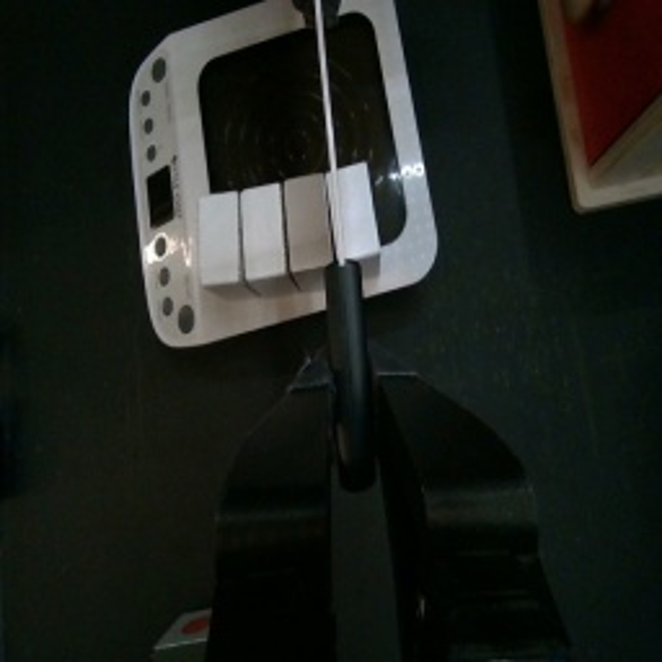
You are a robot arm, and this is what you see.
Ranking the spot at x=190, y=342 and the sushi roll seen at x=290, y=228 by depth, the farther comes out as the spot at x=190, y=342.
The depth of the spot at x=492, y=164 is 27 centimetres.
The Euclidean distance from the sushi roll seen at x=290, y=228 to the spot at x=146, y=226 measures 13 centimetres.
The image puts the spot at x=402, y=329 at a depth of 26 centimetres.
